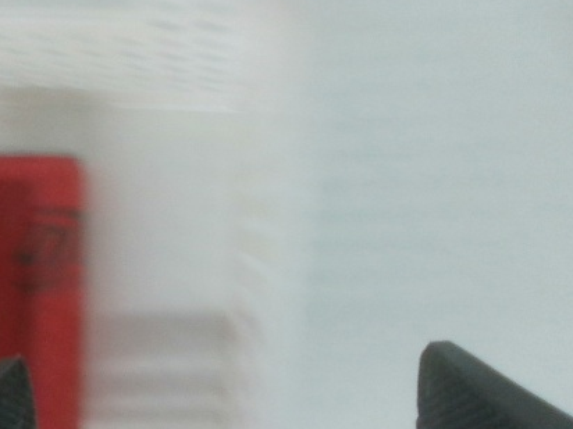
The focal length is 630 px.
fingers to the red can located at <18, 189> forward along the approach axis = 14.7 centimetres
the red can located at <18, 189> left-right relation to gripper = Left
